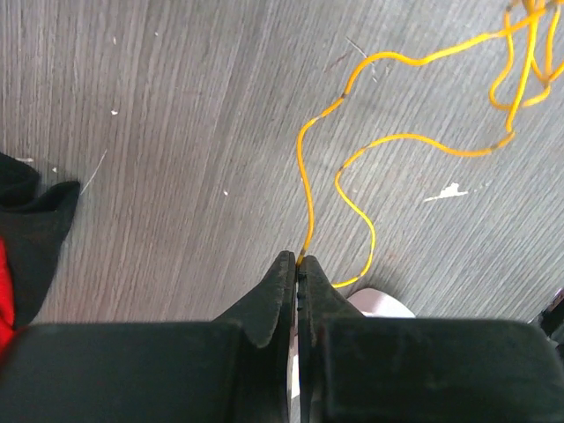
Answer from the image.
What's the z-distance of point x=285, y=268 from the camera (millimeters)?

122

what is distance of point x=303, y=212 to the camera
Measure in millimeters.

225

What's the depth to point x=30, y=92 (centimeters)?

20.9

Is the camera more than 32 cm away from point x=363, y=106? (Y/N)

N

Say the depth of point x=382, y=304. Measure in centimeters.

22.3

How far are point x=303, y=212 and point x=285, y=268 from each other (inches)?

4.1

